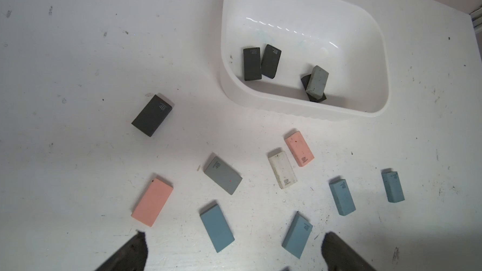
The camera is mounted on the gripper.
the grey-blue eraser located at <295, 241> depth along approach from the fingertips (centimeters) = 9.3
the blue eraser located at <342, 195> sideways distance from gripper (centimeters; use signs: + is right) = 16.3
the salmon eraser located at <148, 209> offset from fingertips along pointing direction (centimeters) = 8.4
lateral correction for the pink eraser located at <297, 144> = right
gripper advance to level with the blue eraser located at <342, 195> (centimeters) = 14.2
